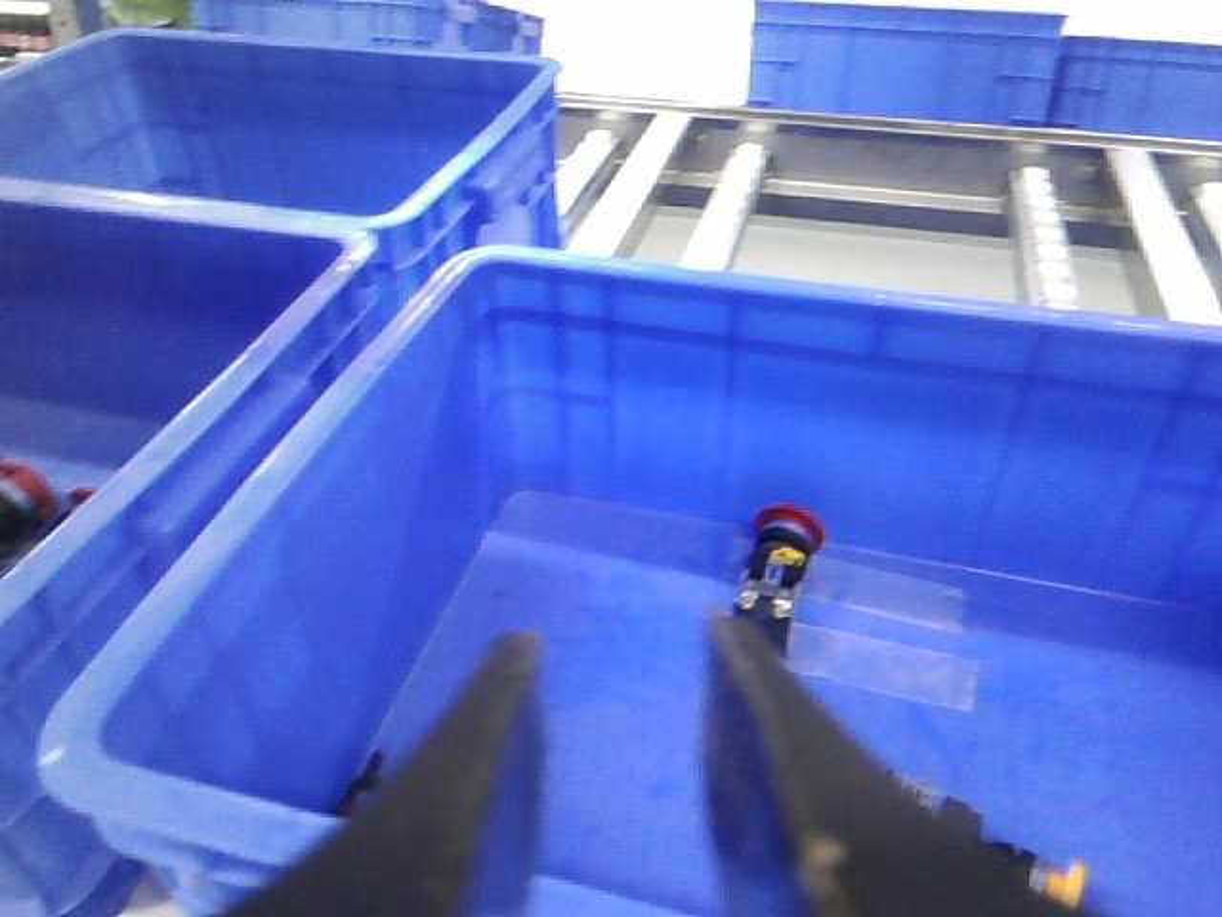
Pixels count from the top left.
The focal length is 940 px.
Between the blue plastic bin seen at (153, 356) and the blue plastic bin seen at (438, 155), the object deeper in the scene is the blue plastic bin seen at (438, 155).
